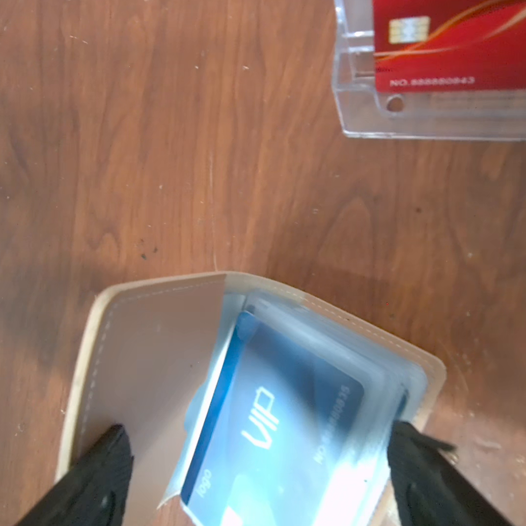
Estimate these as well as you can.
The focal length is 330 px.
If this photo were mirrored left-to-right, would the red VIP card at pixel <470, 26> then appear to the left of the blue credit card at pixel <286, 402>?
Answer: yes
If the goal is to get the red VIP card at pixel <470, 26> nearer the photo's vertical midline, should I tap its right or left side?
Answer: right
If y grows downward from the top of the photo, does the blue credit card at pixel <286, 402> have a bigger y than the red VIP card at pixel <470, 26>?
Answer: yes
